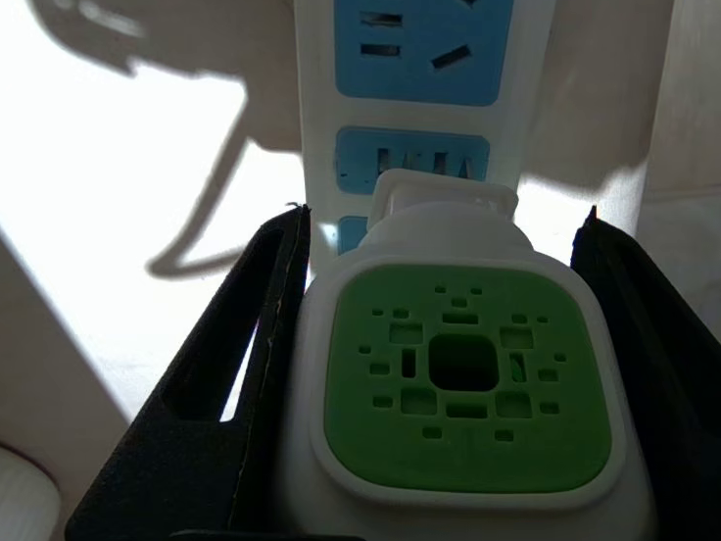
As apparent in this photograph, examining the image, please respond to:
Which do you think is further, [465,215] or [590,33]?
[590,33]

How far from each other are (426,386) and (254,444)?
0.022 metres

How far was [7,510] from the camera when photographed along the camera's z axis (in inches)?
11.89

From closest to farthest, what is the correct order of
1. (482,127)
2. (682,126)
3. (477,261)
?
1. (477,261)
2. (482,127)
3. (682,126)

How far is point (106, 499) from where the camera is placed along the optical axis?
2.80 inches

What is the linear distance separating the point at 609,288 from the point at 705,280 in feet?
4.040

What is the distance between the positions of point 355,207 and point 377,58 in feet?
0.128

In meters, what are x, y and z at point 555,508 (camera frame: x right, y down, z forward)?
(0.022, 0.026, 0.070)

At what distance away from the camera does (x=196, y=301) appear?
0.747 ft

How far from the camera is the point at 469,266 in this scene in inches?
3.73

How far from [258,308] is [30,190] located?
0.434 ft

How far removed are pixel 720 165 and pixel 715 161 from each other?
0.045 ft

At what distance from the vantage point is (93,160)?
19.0 centimetres

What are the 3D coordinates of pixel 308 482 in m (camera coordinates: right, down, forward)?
(-0.006, 0.025, 0.075)

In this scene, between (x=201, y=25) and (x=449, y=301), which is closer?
(x=449, y=301)

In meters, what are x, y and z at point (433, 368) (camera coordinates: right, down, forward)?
(0.010, 0.013, 0.086)

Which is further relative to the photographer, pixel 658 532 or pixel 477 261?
pixel 477 261

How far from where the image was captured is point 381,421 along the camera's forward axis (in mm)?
77

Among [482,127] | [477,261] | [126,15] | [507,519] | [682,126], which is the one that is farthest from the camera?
[682,126]

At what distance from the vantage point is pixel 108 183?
19.6cm

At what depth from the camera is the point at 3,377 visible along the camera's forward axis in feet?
0.901

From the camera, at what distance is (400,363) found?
82 millimetres

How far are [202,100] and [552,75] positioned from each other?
92 millimetres
